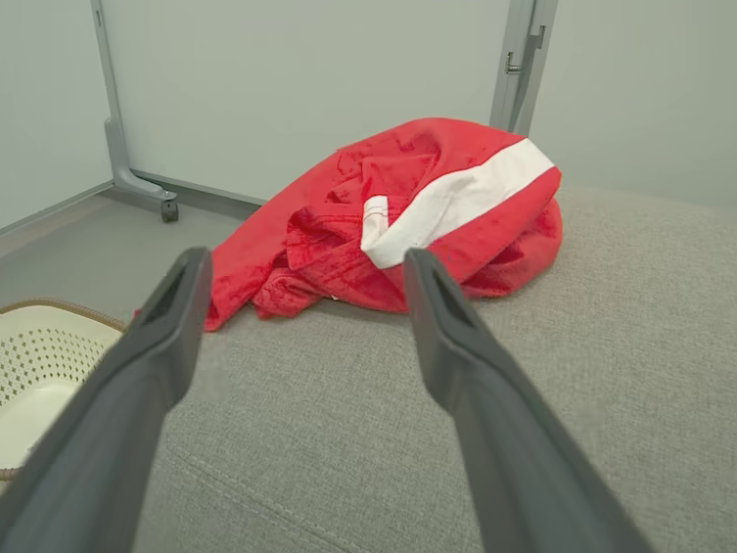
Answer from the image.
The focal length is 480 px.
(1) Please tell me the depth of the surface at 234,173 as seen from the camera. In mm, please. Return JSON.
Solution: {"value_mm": 1041}
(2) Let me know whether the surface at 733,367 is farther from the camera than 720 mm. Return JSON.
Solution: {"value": false}
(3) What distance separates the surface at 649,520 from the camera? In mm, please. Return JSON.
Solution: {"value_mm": 237}
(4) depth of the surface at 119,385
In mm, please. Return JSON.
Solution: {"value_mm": 66}
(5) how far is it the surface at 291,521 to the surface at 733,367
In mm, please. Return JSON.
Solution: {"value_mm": 256}
